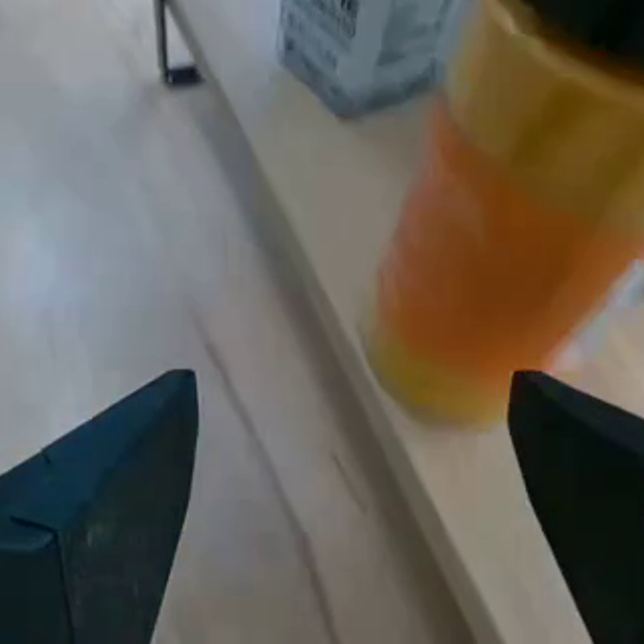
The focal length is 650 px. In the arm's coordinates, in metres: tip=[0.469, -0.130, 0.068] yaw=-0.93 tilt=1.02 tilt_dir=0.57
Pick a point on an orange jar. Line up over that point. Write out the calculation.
Orange jar: pixel (548, 203)
Spot straight below the gripper: (301, 535)
Error right in the picture ≈ 0.021 m
Error up in the picture ≈ 0.013 m
Picture right, in the arm's axes = (cos(yaw), sin(yaw)) = (cos(-0.93), sin(-0.93)) = (0.598, -0.802)
Picture up, in the arm's axes = (-sin(yaw), cos(yaw)) = (0.802, 0.598)
Move = error right × picture right + error up × picture up = 0.021 × (0.598, -0.802) + 0.013 × (0.802, 0.598) = (0.023, -0.009) m
Goal = tip + move = (0.469, -0.130) + (0.023, -0.009) = (0.492, -0.139) m
Distance to move = √(0.023² + (-0.009)²) = 0.025 m
Lined up already (within 0.02 m)? 0.025 ≥ 0.02, so no
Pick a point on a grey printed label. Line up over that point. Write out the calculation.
Grey printed label: pixel (352, 1)
Spot straight below the gripper: (301, 535)
Error right in the picture ≈ 0.003 m
Error up in the picture ≈ 0.109 m
Picture right, in the arm's axes = (cos(yaw), sin(yaw)) = (cos(-0.93), sin(-0.93)) = (0.598, -0.802)
Picture up, in the arm's axes = (-sin(yaw), cos(yaw)) = (0.802, 0.598)
Move = error right × picture right + error up × picture up = 0.003 × (0.598, -0.802) + 0.109 × (0.802, 0.598) = (0.089, 0.063) m
Goal = tip + move = (0.469, -0.130) + (0.089, 0.063) = (0.558, -0.067) m
Distance to move = √(0.089² + 0.063²) = 0.109 m
Lined up already (within 0.02 m)? 0.109 ≥ 0.02, so no
